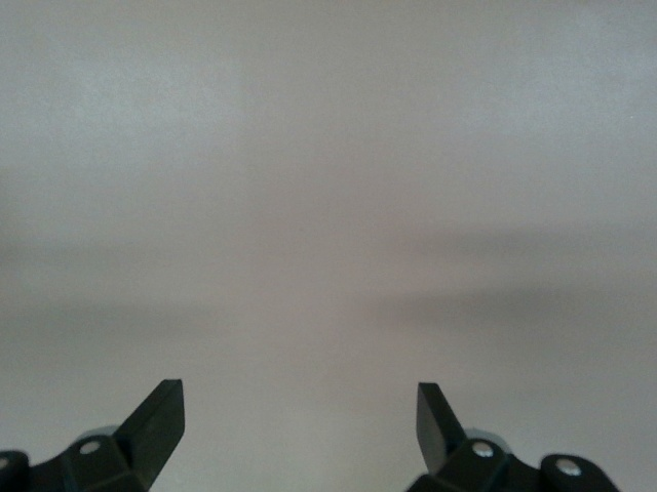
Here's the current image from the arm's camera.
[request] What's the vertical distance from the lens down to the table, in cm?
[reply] about 45.5 cm
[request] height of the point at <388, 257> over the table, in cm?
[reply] about 0.0 cm
